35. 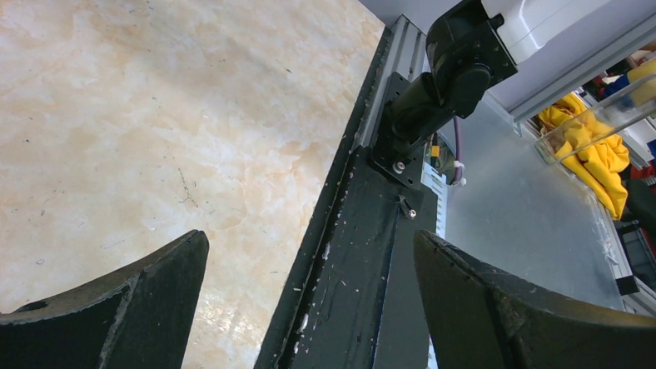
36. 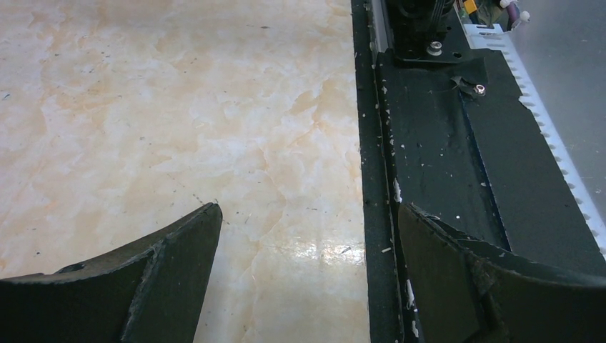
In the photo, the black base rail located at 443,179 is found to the right of the gripper.
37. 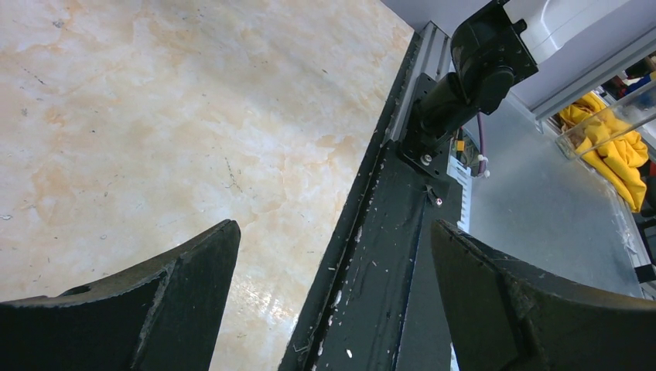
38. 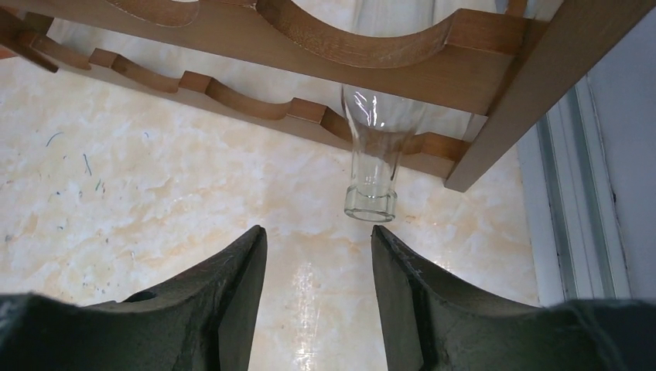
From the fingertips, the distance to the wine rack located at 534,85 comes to 3.8in.
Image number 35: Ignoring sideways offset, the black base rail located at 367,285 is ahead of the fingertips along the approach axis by 2.1in.
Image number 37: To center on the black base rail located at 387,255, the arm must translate right.
